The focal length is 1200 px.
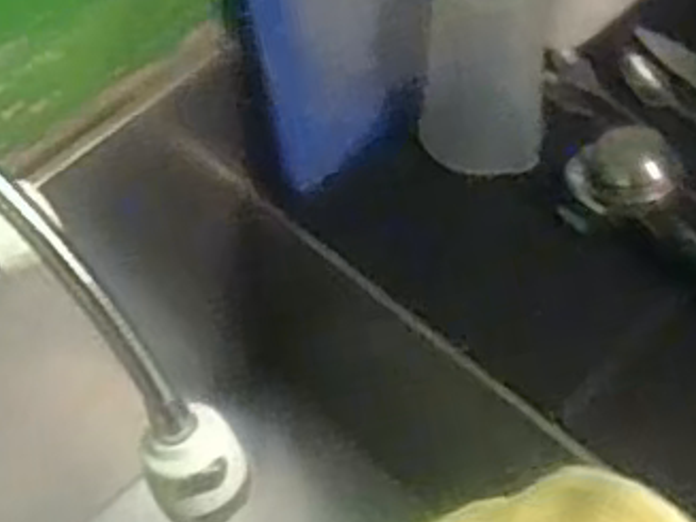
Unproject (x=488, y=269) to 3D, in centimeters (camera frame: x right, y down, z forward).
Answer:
(10.1, 0.6, 87.3)

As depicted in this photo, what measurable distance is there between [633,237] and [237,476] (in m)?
0.387

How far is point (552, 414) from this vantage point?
2.642ft

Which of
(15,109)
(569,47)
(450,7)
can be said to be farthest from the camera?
(569,47)

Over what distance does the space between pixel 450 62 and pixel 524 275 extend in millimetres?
162

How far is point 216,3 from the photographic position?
779 millimetres

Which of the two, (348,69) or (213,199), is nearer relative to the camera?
(348,69)

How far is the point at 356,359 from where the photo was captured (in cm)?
101.5

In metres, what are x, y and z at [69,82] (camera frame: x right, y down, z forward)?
(-0.172, -0.110, 0.729)

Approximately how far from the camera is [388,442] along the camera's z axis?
3.431 feet

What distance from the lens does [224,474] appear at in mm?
581

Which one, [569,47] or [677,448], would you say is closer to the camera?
[677,448]

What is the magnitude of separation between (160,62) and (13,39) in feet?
0.419

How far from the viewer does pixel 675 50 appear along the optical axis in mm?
969

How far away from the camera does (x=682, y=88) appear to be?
3.102 feet

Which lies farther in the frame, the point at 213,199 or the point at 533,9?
the point at 213,199

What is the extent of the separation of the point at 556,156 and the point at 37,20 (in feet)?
1.328

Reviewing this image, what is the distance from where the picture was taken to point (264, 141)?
0.871 m

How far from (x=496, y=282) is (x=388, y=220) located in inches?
3.61

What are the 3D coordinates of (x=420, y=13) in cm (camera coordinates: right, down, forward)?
(5.5, -18.7, 89.8)

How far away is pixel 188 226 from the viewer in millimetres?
1021

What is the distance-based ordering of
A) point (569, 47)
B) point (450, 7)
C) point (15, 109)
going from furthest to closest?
point (569, 47) → point (450, 7) → point (15, 109)

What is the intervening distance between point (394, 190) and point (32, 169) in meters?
0.276
